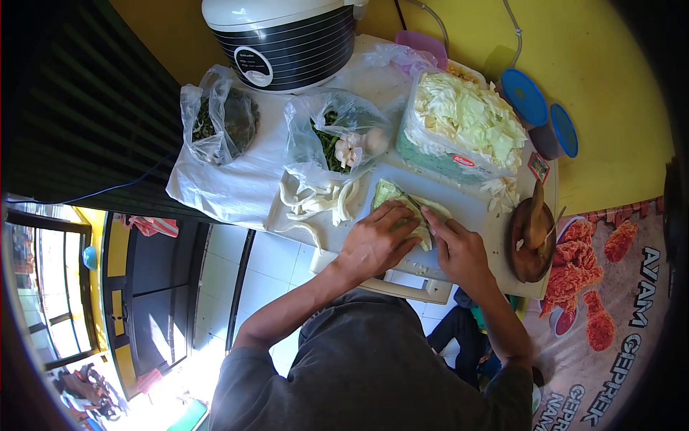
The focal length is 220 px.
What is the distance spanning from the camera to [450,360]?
1267 mm

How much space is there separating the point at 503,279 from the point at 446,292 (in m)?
0.143

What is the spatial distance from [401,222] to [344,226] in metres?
0.093

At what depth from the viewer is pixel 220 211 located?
1.156 ft

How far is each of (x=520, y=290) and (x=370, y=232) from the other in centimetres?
41.0

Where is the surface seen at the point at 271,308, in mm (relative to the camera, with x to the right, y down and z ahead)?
(-122, 163, 334)

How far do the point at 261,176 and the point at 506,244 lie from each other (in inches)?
19.99

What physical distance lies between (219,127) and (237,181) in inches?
4.58

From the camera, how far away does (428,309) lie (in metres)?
1.338

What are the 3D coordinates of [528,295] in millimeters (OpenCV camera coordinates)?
(455, 205, 370)

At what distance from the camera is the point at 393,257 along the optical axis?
32.1cm

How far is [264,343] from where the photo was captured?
0.296 meters

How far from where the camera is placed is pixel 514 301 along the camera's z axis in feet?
3.673

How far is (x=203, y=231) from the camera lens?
117.3cm

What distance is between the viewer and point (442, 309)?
4.408 ft

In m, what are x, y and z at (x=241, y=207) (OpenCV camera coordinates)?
(-0.176, -0.008, 0.353)

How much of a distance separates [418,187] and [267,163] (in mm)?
266

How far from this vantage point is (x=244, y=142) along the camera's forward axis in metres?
0.344
